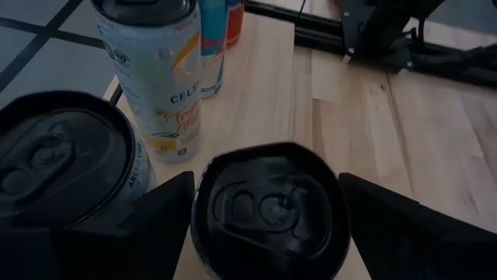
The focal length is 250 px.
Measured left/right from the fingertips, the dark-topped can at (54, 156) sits 2.9 inches to the left.
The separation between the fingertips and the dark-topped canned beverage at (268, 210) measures 0.7 inches.
